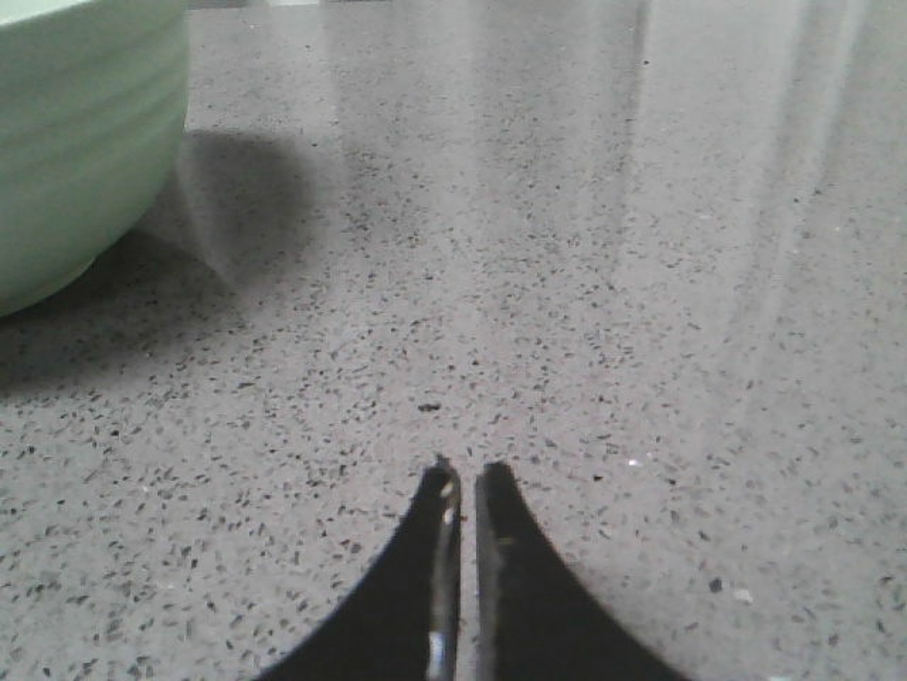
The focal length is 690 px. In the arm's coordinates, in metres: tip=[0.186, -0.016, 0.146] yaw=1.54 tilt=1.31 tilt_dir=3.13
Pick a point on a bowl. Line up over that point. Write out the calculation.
Bowl: pixel (71, 142)
Going straight down, the gripper lands at: (476, 637)
Gap right in the picture ~ -0.099 m
Gap up in the picture ~ 0.103 m
Picture right, in the arm's axes = (cos(yaw), sin(yaw)) = (cos(1.54), sin(1.54)) = (0.031, 1.000)
Picture up, in the arm's axes = (-sin(yaw), cos(yaw)) = (-1.000, 0.031)
Move = gap right * picture right + gap up * picture up = -0.099 * (0.031, 1.000) + 0.103 * (-1.000, 0.031) = (-0.106, -0.096) m
Goal = tip + move = (0.186, -0.016) + (-0.106, -0.096) = (0.080, -0.112) m
Length of the move = sqrt((-0.106)**2 + (-0.096)**2) = 0.143 m
Lined up before moving (within 0.02 m)? 0.143 >= 0.02, so no
